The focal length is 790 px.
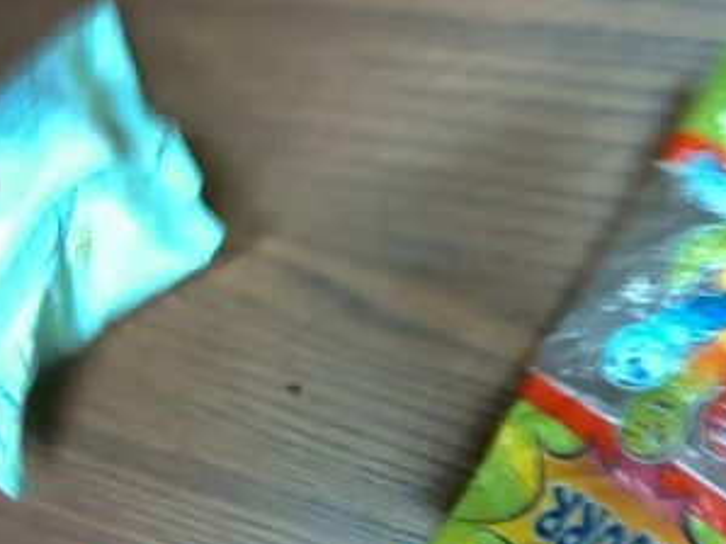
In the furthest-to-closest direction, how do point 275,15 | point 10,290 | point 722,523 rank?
point 275,15
point 10,290
point 722,523

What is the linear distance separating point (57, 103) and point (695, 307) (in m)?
0.168

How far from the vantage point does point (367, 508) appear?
0.237 metres

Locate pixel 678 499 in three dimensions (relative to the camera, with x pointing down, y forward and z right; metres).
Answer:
(0.057, 0.184, 0.079)

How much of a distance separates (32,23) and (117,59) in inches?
1.39

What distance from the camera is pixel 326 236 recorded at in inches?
9.20

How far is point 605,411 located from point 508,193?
6.8 centimetres

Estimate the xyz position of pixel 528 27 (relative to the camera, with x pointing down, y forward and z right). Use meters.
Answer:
(-0.067, 0.216, 0.046)

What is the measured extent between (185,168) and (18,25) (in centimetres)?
8.1

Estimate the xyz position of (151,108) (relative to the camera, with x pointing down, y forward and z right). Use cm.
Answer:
(-4.7, 24.4, -5.9)

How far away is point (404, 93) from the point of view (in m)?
0.225

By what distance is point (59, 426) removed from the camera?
0.849ft

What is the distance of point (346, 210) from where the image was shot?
0.760 feet

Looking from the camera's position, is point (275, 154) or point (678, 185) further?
point (275, 154)

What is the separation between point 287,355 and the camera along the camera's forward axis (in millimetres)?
239

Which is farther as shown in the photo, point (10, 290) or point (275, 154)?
point (275, 154)

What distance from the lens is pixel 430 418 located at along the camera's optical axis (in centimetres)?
23.0

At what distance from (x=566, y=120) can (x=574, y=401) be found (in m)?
0.078

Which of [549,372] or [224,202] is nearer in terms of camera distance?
[549,372]

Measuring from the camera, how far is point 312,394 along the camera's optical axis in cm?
23.8

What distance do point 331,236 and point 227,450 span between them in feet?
0.239

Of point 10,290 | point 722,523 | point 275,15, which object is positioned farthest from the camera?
point 275,15

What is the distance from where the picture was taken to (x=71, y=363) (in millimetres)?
256
